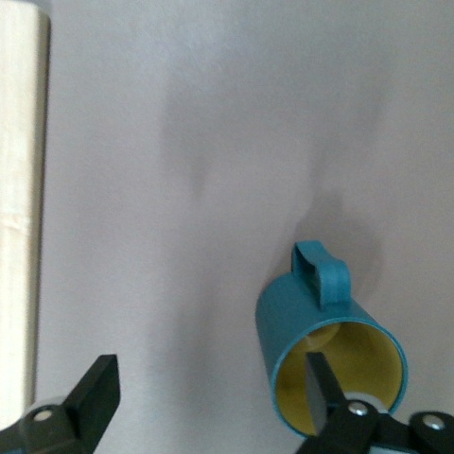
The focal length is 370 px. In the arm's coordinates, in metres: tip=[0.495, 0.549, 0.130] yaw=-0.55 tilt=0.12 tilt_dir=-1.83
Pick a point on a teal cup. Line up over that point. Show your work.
Teal cup: at (310, 318)
Spot straight below the gripper: (215, 270)
Error right in the image ≈ 0.054 m
Error up in the image ≈ 0.000 m
Image right, in the arm's axes = (cos(yaw), sin(yaw)) = (cos(-0.55), sin(-0.55)) = (0.853, -0.523)
Image up, in the arm's axes = (-sin(yaw), cos(yaw)) = (0.523, 0.853)
Move = error right × image right + error up × image up = 0.054 × (0.853, -0.523) + 0.000 × (0.523, 0.853) = (0.046, -0.028) m
Goal = tip + move = (0.495, 0.549) + (0.046, -0.028) = (0.541, 0.521) m
Length of the move = √(0.046² + (-0.028)²) = 0.054 m
Already lined up (within 0.02 m)? 0.054 ≥ 0.02, so no
